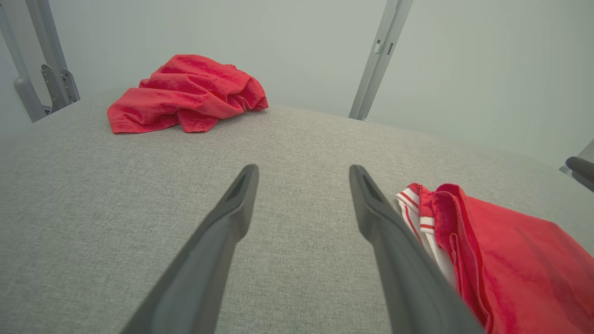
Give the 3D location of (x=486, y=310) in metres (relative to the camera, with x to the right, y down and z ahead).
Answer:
(0.138, 0.111, 0.156)

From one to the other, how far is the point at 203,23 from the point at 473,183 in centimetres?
77.6

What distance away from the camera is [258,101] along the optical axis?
392 millimetres

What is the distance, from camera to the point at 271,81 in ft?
2.490

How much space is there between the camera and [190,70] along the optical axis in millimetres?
319

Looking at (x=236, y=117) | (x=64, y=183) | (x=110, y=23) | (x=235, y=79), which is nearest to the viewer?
(x=64, y=183)

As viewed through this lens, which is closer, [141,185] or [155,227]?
[155,227]

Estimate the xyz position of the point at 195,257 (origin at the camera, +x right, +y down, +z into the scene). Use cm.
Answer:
(-2.8, 2.8, 6.3)

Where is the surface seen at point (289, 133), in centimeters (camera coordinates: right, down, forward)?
(-1.0, -4.0, 36.1)

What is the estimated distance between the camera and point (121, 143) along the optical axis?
27.5 centimetres

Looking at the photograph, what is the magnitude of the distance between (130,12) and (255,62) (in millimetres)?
388

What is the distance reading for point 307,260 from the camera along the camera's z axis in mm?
200

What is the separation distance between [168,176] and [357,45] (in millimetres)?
668

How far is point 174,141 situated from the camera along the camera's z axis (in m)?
0.296

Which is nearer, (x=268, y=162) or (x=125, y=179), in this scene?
(x=125, y=179)

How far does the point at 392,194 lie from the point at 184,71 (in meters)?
0.329

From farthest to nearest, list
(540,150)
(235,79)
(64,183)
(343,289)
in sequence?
(540,150)
(235,79)
(64,183)
(343,289)

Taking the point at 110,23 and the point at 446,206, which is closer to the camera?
the point at 446,206

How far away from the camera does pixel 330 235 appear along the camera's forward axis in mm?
223

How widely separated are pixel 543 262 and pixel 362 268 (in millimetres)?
170

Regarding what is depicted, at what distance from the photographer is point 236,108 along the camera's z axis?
1.154 ft

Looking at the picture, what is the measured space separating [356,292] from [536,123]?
3.665ft

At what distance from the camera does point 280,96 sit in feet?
2.585
